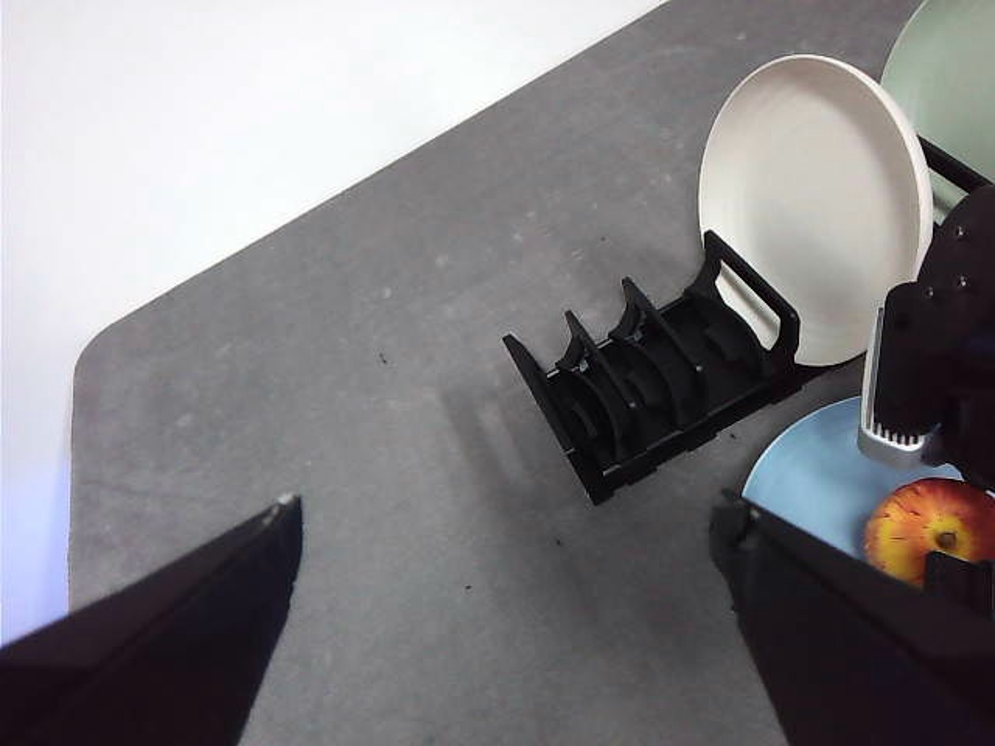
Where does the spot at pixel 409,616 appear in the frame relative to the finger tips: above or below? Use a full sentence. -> In the frame, the spot at pixel 409,616 is below the finger tips.
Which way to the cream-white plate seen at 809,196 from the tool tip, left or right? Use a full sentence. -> To grasp the cream-white plate seen at 809,196, the jaws have to slide right.
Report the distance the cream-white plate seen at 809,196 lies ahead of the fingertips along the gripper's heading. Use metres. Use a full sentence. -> The fingertips would draw even with the cream-white plate seen at 809,196 after a forward move of 0.378 m.
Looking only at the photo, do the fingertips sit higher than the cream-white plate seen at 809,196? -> No.
